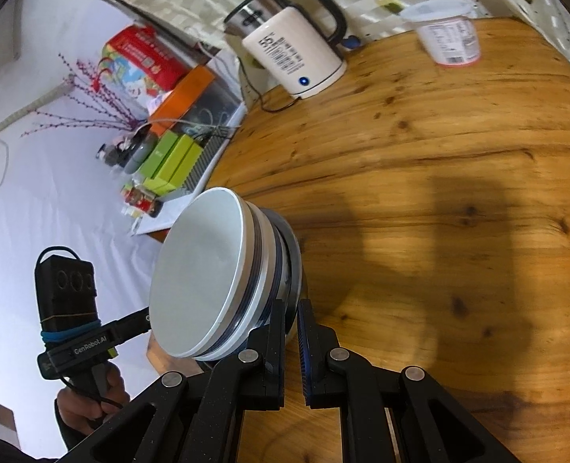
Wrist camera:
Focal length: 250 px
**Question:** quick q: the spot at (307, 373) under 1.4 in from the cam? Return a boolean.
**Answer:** False

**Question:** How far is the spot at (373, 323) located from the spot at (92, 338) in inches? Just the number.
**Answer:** 8.5

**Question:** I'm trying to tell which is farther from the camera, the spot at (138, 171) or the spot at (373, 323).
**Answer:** spot at (138, 171)

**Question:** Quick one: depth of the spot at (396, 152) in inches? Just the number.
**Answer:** 9.2

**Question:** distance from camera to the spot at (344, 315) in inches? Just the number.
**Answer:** 7.5

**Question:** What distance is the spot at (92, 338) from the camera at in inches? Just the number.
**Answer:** 4.9

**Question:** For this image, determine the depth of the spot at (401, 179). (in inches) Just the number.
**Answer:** 8.5

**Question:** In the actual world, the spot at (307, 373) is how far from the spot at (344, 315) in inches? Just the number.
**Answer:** 5.2

